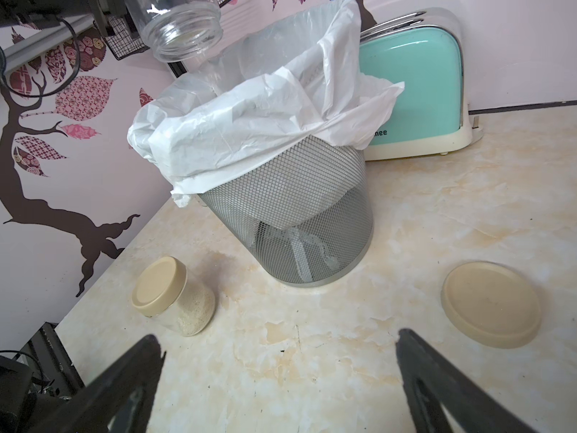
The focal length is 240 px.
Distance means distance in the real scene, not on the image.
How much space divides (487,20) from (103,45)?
87.4 centimetres

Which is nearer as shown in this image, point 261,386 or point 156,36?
point 156,36

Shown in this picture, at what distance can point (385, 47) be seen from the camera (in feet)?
1.196

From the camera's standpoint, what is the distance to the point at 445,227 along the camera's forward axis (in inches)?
14.43

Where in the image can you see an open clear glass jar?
(181, 30)

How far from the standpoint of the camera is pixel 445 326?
0.294 m

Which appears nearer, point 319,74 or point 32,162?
point 319,74

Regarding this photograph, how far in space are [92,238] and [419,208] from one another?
0.815 meters

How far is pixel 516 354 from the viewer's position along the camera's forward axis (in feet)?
0.849

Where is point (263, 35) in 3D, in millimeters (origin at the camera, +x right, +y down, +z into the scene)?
(-37, -246, 345)

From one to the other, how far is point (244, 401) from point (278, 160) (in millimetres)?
295

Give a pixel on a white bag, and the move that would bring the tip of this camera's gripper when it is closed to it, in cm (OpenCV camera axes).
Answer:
(248, 128), offset (-2.7, -10.9, 8.3)

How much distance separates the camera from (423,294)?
322 millimetres

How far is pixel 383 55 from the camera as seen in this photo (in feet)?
1.205

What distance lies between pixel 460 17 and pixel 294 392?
63.8 centimetres

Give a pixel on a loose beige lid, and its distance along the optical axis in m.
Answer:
(489, 303), 0.279 m

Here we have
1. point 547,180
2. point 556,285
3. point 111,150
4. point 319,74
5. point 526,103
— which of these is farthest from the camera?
point 111,150

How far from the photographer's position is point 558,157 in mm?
368

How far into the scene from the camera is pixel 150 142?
0.644 feet

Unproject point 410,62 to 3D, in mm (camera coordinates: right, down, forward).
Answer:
(180, -214, 361)
